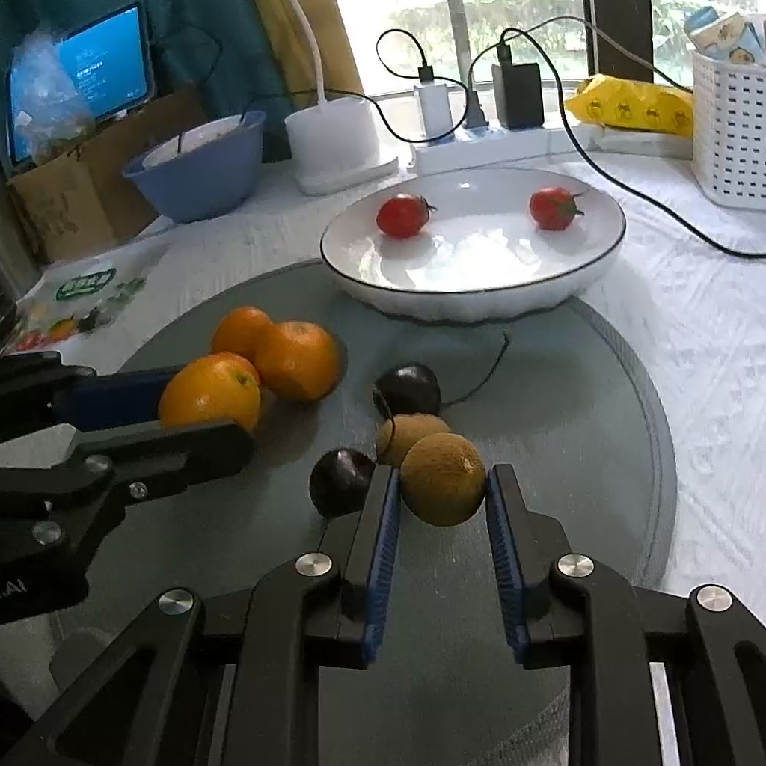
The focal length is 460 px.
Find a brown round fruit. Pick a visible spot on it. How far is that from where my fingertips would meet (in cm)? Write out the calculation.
Where the fingertips would meet: pixel (444, 485), depth ≈ 12.9 cm
Brown round fruit: pixel (440, 470), depth ≈ 11.3 cm
Ahead = object depth − fingertip depth = 11.3 − 12.9 = -1.6 cm
Right of the fingertips ≈ -0.1 cm
Down from the fingertips ≈ -0.9 cm
Straight-line distance = √(ahead² + right² + down²) = √((-1.6)² + (-0.1)² + (-0.9)²) = 1.8 cm
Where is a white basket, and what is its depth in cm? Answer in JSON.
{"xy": [756, 119], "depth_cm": 23.5}
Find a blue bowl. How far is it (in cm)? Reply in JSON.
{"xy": [204, 173], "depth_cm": 36.6}
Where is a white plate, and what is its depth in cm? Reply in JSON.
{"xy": [482, 260], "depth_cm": 26.7}
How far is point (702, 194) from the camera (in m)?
0.309
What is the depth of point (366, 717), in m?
0.106
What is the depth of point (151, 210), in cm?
45.0
